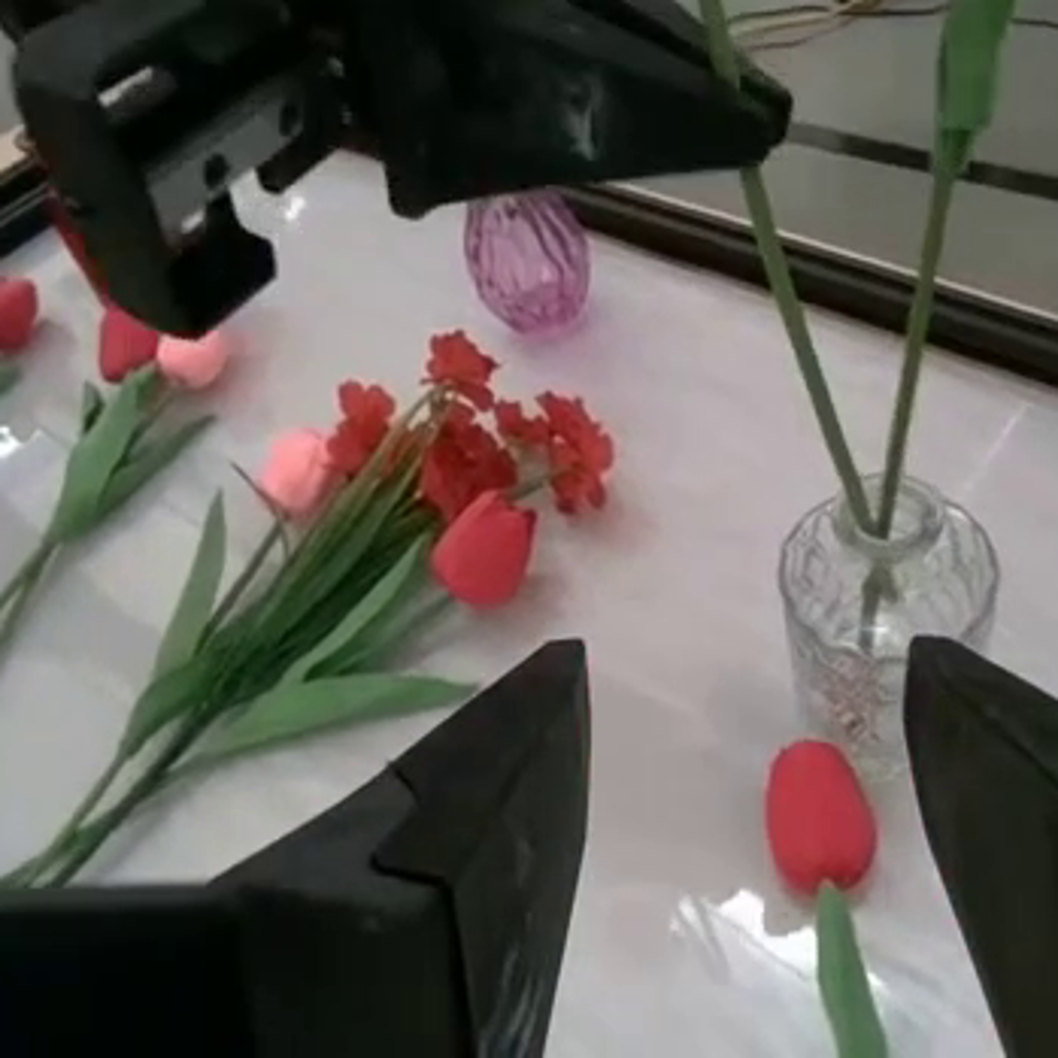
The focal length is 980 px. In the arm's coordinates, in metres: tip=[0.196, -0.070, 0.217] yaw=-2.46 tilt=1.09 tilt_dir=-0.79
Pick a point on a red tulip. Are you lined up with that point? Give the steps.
Red tulip: pixel (816, 816)
Spot straight below the gripper: below the image
Offset right in the image ~ 0.001 m
Offset up in the image ~ 0.070 m
Image right, in the arm's axes = (cos(yaw), sin(yaw)) = (cos(-2.46), sin(-2.46)) = (-0.777, -0.630)
Image up, in the arm's axes = (-sin(yaw), cos(yaw)) = (0.630, -0.777)
Move = offset right * image right + offset up * image up = 0.001 * (-0.777, -0.630) + 0.070 * (0.630, -0.777) = (0.043, -0.055) m
Goal = tip + move = (0.196, -0.070) + (0.043, -0.055) = (0.239, -0.125) m
Length of the move = sqrt(0.043**2 + (-0.055)**2) = 0.070 m
Lined up (within 0.02 m)? 0.070 >= 0.02, so no
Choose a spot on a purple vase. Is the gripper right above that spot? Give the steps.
Purple vase: pixel (522, 262)
Spot straight below the gripper: below the image
Offset right in the image ~ -0.109 m
Offset up in the image ~ 0.347 m
Image right, in the arm's axes = (cos(yaw), sin(yaw)) = (cos(-2.46), sin(-2.46)) = (-0.777, -0.630)
Image up, in the arm's axes = (-sin(yaw), cos(yaw)) = (0.630, -0.777)
Move = offset right * image right + offset up * image up = -0.109 * (-0.777, -0.630) + 0.347 * (0.630, -0.777) = (0.303, -0.201) m
Goal = tip + move = (0.196, -0.070) + (0.303, -0.201) = (0.499, -0.271) m
Length of the move = sqrt(0.303**2 + (-0.201)**2) = 0.364 m
Lined up (within 0.02 m)? 0.364 >= 0.02, so no
